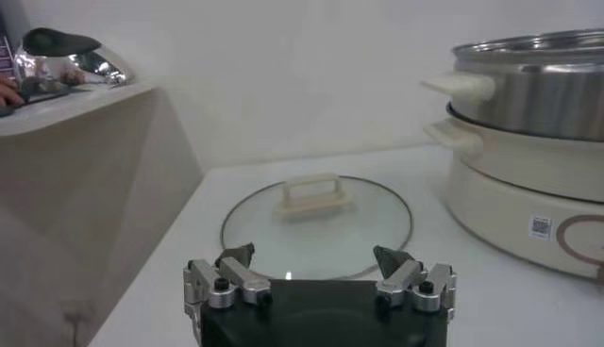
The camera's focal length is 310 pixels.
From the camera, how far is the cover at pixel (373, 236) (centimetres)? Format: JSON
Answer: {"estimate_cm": 41.1}
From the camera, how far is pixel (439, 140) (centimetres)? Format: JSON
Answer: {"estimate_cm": 35.8}
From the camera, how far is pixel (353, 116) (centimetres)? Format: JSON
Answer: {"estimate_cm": 66.4}
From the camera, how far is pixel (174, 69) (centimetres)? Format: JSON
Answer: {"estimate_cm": 62.8}
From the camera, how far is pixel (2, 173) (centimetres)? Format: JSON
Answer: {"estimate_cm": 70.8}
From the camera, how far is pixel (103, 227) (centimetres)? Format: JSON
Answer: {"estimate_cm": 77.2}
